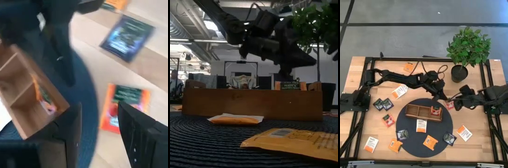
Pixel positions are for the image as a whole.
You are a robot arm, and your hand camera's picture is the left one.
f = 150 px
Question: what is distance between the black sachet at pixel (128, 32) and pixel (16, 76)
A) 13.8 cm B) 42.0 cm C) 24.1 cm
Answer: C

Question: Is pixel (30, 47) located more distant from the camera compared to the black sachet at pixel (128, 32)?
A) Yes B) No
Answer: B

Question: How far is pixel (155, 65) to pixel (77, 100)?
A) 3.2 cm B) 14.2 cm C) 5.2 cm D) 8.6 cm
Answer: B

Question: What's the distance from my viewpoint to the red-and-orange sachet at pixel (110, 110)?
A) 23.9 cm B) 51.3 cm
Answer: A

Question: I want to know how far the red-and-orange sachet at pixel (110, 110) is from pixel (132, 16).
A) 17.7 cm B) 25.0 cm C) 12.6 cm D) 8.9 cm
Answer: A

